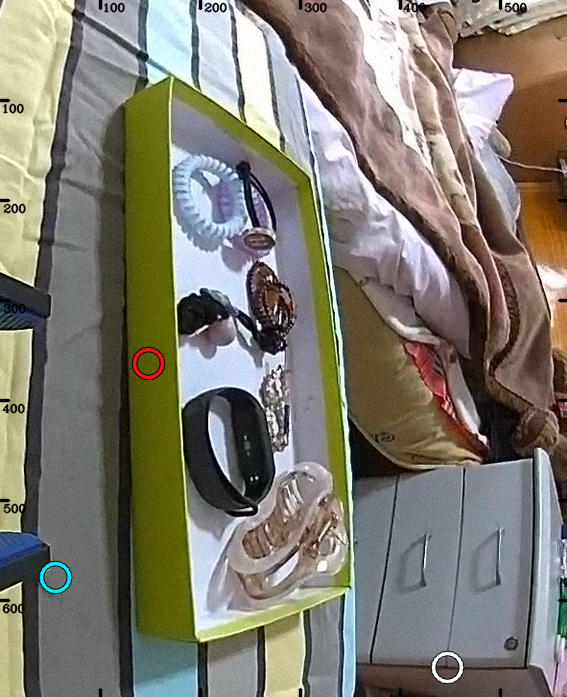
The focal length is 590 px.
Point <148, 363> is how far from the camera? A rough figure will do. About 10 inches
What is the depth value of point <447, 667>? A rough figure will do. About 34 inches
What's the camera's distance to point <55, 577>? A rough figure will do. About 8 inches
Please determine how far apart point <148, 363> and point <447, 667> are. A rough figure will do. About 34 inches
